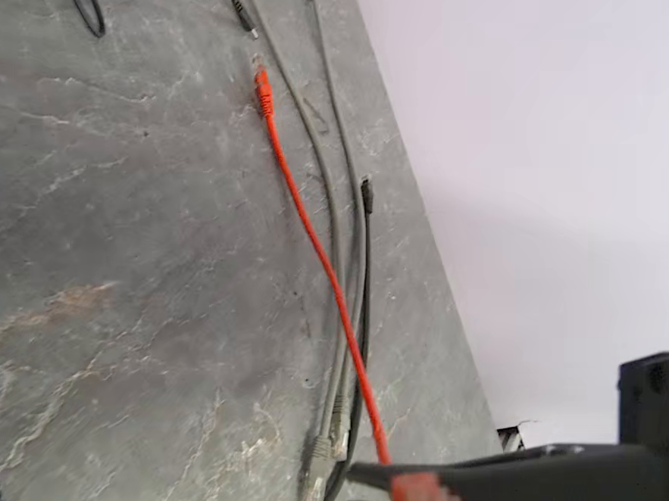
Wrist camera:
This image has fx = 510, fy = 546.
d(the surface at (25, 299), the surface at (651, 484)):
8.6 in
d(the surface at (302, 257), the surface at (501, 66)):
17.5 in
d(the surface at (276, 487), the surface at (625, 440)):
7.8 in
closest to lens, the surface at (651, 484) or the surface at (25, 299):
the surface at (651, 484)
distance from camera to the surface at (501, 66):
27.7 in
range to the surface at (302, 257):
15.6 in
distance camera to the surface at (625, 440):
6.0 in
